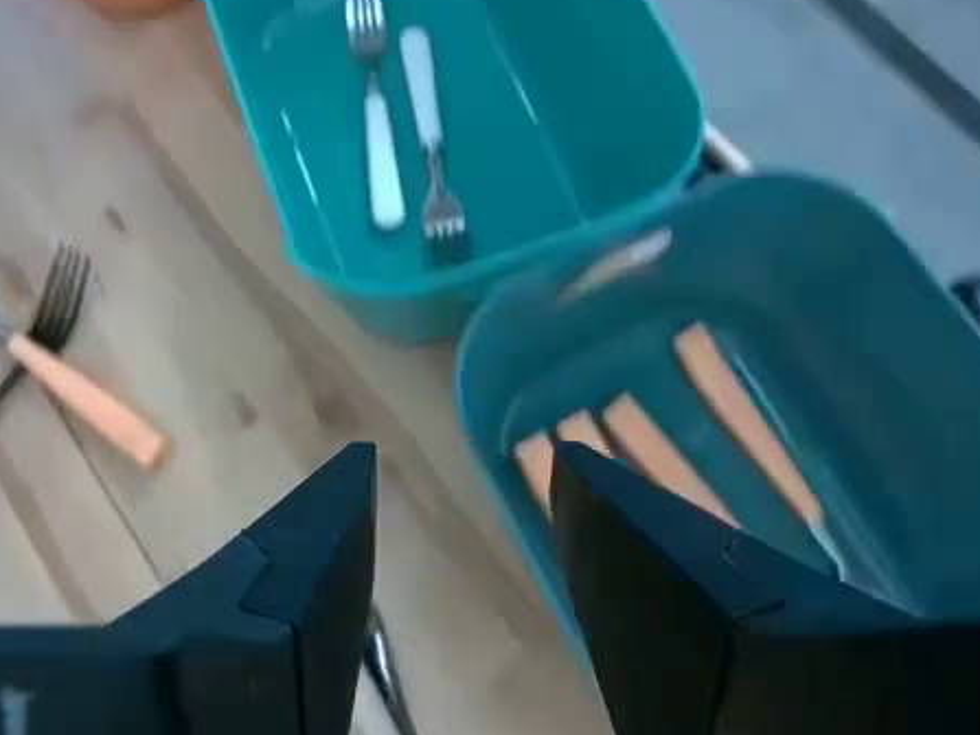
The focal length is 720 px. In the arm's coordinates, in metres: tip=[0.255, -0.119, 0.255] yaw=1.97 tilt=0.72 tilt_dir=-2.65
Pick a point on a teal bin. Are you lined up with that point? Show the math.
Teal bin: pixel (571, 99)
Where the gripper would land, going straight down: (476, 580)
Gap right in the picture ~ 0.056 m
Gap up in the picture ~ 0.244 m
Picture right, in the arm's axes = (cos(yaw), sin(yaw)) = (cos(1.97), sin(1.97)) = (-0.389, 0.921)
Picture up, in the arm's axes = (-sin(yaw), cos(yaw)) = (-0.921, -0.389)
Move = gap right * picture right + gap up * picture up = 0.056 * (-0.389, 0.921) + 0.244 * (-0.921, -0.389) = (-0.247, -0.043) m
Goal = tip + move = (0.255, -0.119) + (-0.247, -0.043) = (0.008, -0.162) m
Distance to move = sqrt((-0.247)**2 + (-0.043)**2) = 0.251 m
Lined up (within 0.02 m)? 0.251 >= 0.02, so no
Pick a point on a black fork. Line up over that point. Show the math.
Black fork: pixel (62, 292)
Where the gripper would land, going straight down: (476, 580)
Gap right in the picture ~ -0.229 m
Gap up in the picture ~ 0.153 m
Picture right, in the arm's axes = (cos(yaw), sin(yaw)) = (cos(1.97), sin(1.97)) = (-0.389, 0.921)
Picture up, in the arm's axes = (-sin(yaw), cos(yaw)) = (-0.921, -0.389)
Move = gap right * picture right + gap up * picture up = -0.229 * (-0.389, 0.921) + 0.153 * (-0.921, -0.389) = (-0.052, -0.270) m
Goal = tip + move = (0.255, -0.119) + (-0.052, -0.270) = (0.203, -0.389) m
Distance to move = sqrt((-0.052)**2 + (-0.270)**2) = 0.275 m
Lined up before the move (within 0.02 m)? 0.275 >= 0.02, so no
